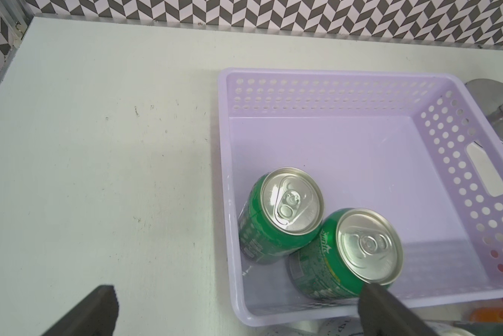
Does the hand's line of travel pass the green Sprite can near column 280, row 218 at a distance of 4 centimetres or less? Write 1 for yes and 0 for no.
0
How far left or right of the fingertips is the lilac basket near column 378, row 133 in cm? Tell me briefly.
24.0 centimetres right, approximately.
Forward gap along the gripper's pointing direction between gripper tips and the green Sprite can near column 280, row 218 in cm? Tell me briefly.
9.2 centimetres more.
